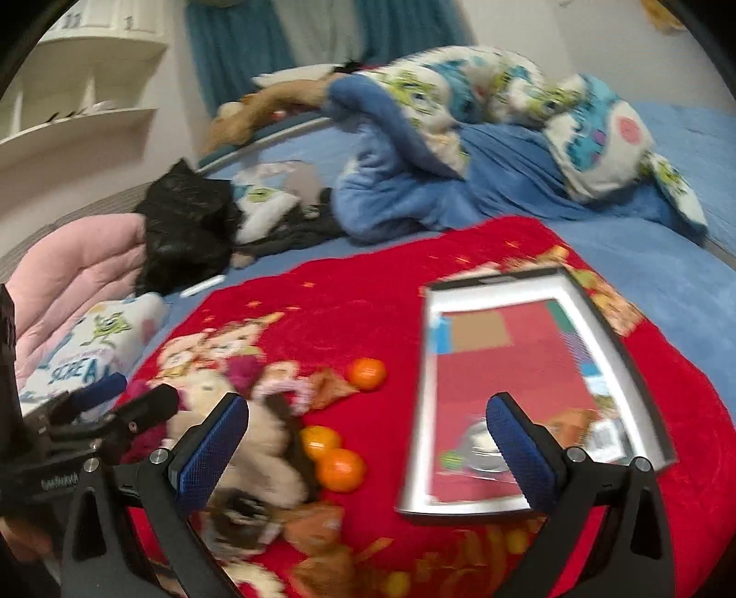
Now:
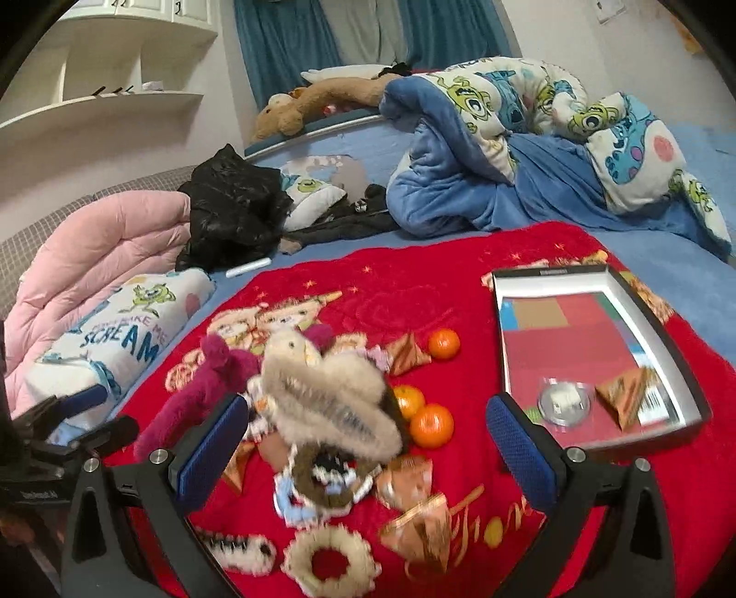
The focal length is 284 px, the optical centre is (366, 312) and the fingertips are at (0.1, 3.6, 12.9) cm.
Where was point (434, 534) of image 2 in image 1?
[328, 585]
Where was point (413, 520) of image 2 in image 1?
[306, 570]
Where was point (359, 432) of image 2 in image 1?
[261, 480]
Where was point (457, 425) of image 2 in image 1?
[371, 467]
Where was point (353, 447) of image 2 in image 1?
[259, 493]
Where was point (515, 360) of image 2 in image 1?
[443, 391]
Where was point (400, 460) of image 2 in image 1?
[306, 507]
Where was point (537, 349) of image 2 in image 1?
[470, 376]
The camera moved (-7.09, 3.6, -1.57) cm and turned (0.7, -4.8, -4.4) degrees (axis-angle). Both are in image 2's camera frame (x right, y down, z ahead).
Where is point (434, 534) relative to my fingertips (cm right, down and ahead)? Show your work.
Same point in image 1: (328, 585)
Lens distortion: too large to triangulate
Depth ~ 13.1 cm
Right of the camera ~ 4.2 cm
Down from the camera ~ 13.7 cm
Offset = (right, down, depth) - fingertips = (4.2, 13.7, 13.1) - (0.1, 3.6, 12.9) = (4.1, 10.1, 0.2) cm
Between the fingers? no
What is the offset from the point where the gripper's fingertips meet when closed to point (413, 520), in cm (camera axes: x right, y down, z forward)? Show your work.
Same point in image 1: (306, 570)
Lens distortion: too large to triangulate
Depth ~ 14.5 cm
Right of the camera ~ 3.0 cm
Down from the camera ~ 13.5 cm
Offset = (right, down, depth) - fingertips = (3.0, 13.5, 14.5) - (0.1, 3.6, 12.9) = (2.9, 9.9, 1.6) cm
Between the fingers? no
